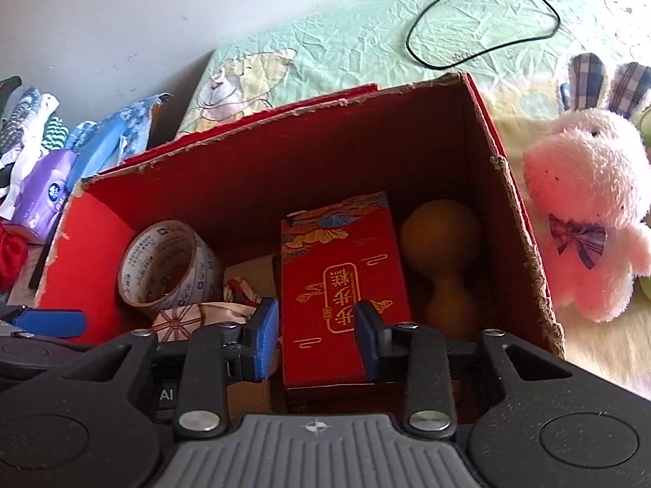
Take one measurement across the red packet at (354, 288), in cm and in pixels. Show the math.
Actual size: about 7.6 cm
Edge pixels: (280, 294), (406, 285)
Apparent size = sqrt((406 - 280)^2 + (294 - 285)^2) = 126 px
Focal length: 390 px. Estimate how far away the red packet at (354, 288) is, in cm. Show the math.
Depth = focal length * actual size / apparent size = 390 * 7.6 / 126 = 23.5 cm
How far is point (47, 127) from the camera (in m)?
0.576
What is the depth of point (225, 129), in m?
0.220
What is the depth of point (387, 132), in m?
0.217
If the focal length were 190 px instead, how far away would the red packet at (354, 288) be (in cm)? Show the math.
Depth = focal length * actual size / apparent size = 190 * 7.6 / 126 = 11.5 cm
